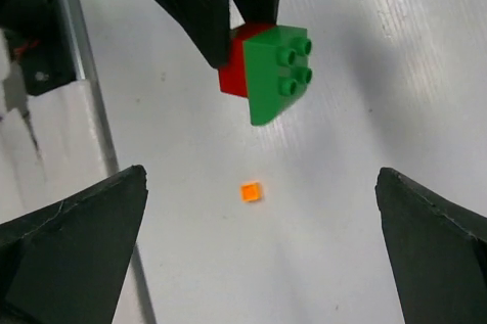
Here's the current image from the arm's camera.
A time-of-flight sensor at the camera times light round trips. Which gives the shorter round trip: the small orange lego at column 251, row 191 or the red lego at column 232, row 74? the red lego
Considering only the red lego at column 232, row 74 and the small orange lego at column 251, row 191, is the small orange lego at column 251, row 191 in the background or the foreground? the background
